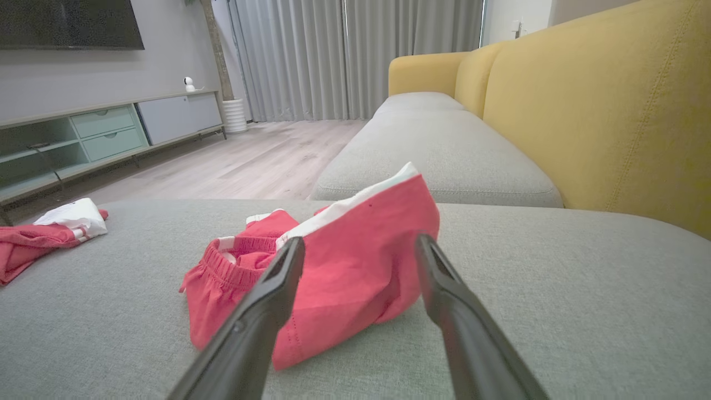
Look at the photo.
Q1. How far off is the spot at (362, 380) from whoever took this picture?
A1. Estimated at 7.2 inches.

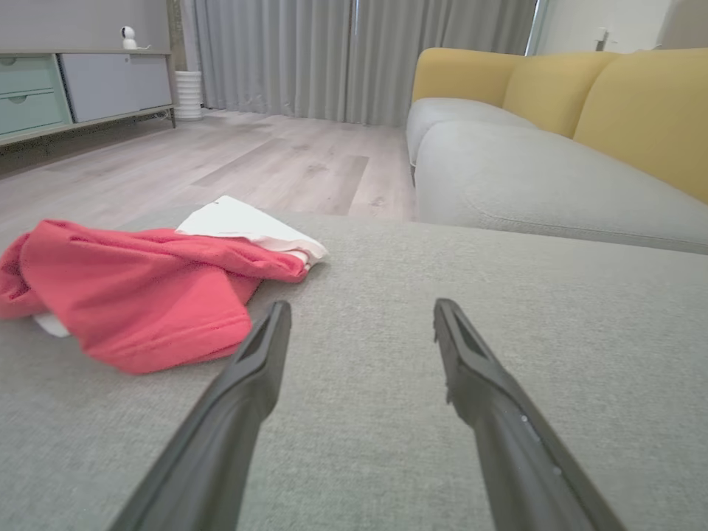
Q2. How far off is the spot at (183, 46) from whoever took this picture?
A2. Estimated at 114.0 inches.

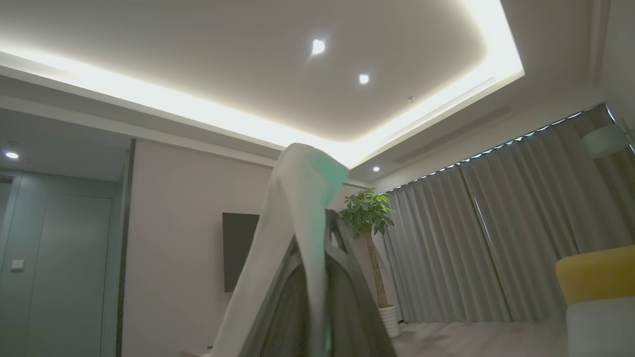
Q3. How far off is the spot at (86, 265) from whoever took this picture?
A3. Estimated at 88.4 inches.

